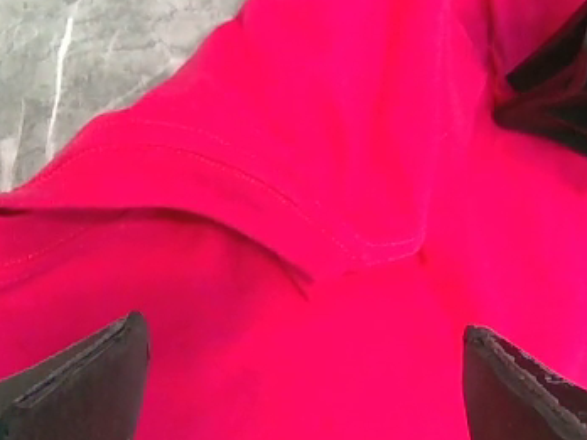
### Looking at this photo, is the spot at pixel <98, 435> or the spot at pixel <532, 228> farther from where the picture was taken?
The spot at pixel <532, 228> is deeper.

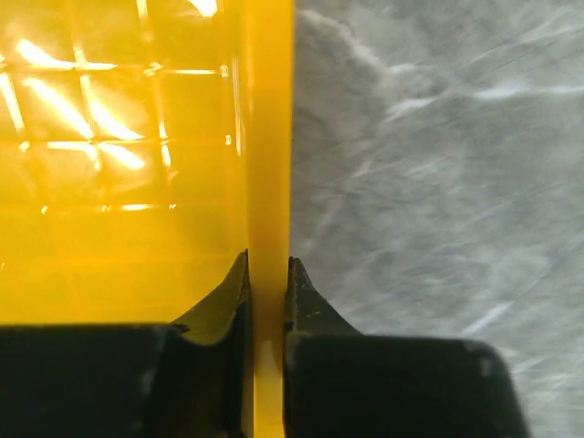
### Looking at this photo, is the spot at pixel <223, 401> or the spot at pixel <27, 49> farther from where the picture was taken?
The spot at pixel <27, 49> is deeper.

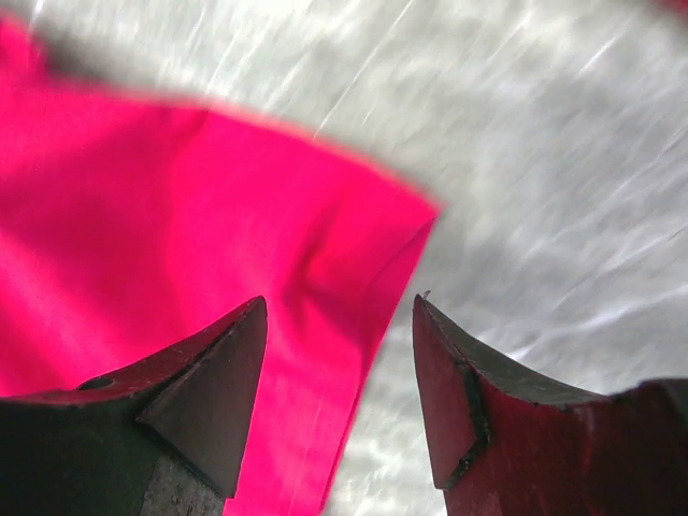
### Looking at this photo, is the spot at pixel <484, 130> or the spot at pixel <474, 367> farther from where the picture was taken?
The spot at pixel <484, 130> is deeper.

